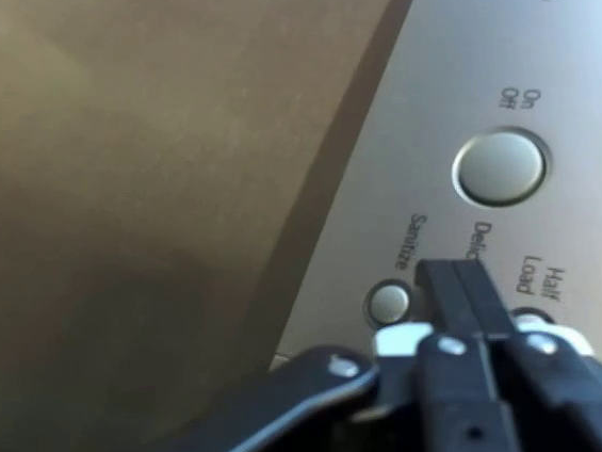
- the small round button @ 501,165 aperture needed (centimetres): 2.3
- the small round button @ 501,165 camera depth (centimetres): 20.0
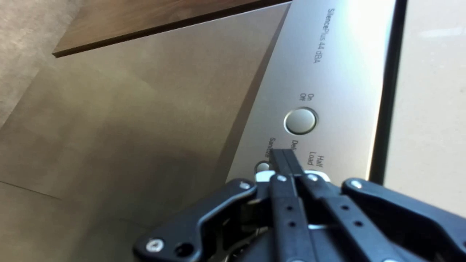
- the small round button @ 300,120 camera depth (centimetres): 19.8
